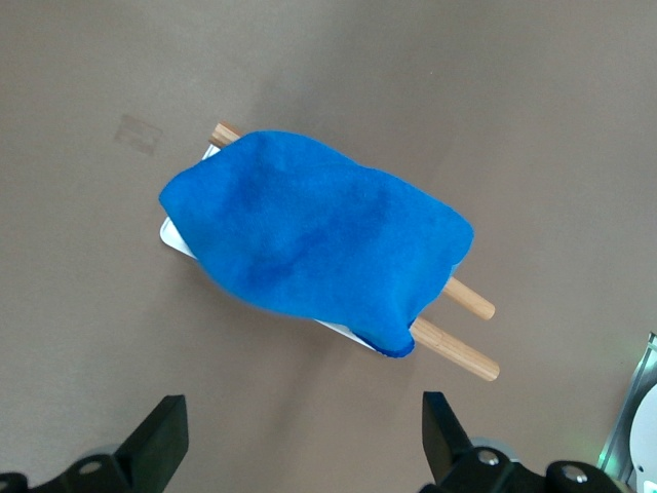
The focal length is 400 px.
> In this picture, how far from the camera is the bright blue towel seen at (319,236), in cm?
20.4 centimetres.
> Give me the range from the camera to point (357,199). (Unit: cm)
20.7 centimetres.
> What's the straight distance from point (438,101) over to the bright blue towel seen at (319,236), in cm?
26.2 centimetres.
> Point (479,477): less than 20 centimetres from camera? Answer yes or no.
Yes.
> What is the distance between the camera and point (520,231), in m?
0.439 metres.
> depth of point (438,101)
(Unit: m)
0.394 metres.
